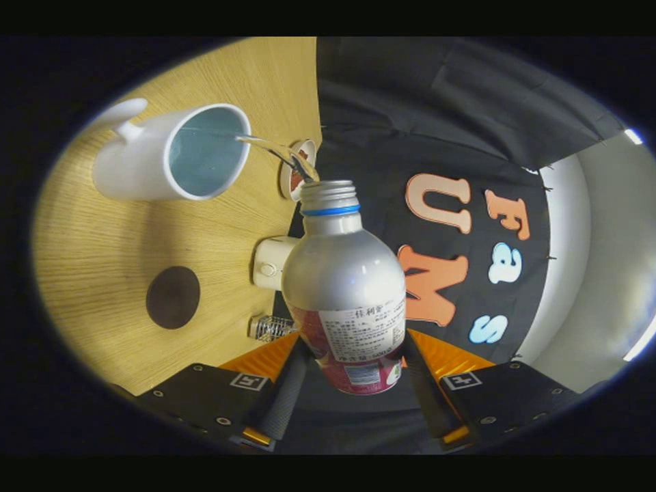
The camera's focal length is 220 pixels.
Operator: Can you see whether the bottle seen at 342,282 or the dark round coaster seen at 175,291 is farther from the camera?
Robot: dark round coaster
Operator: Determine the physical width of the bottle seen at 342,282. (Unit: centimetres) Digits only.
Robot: 6.0
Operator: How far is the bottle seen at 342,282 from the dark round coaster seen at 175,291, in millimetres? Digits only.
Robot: 260
